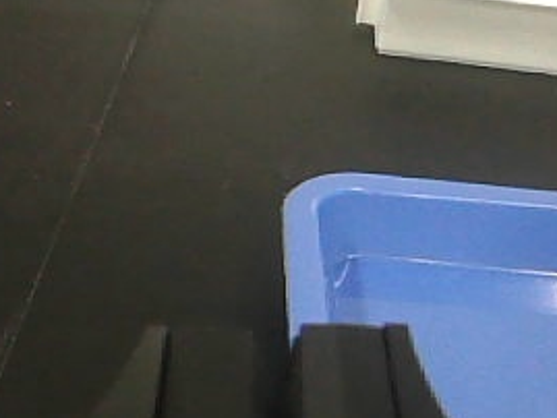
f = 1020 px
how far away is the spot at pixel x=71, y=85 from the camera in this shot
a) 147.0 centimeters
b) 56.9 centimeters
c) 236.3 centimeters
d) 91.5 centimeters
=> b)
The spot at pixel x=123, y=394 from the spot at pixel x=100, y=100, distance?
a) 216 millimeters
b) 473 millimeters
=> b)
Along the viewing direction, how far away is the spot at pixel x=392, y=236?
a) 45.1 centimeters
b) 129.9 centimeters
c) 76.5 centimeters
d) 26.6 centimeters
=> a)
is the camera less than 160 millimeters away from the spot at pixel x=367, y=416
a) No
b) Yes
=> b)
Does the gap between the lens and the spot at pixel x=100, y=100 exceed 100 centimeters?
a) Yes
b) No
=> b)
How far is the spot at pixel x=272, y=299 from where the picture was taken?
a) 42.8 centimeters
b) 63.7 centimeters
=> a)
